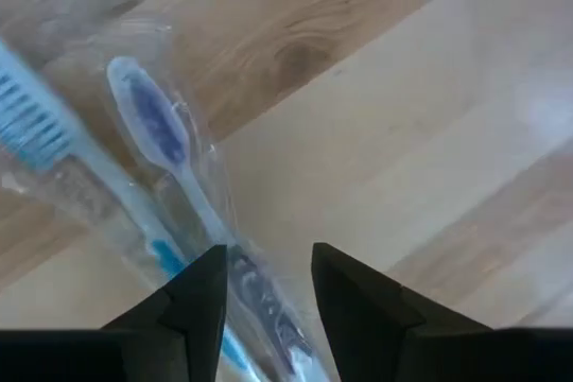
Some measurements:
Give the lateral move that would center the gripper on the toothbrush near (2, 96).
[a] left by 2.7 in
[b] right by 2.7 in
a
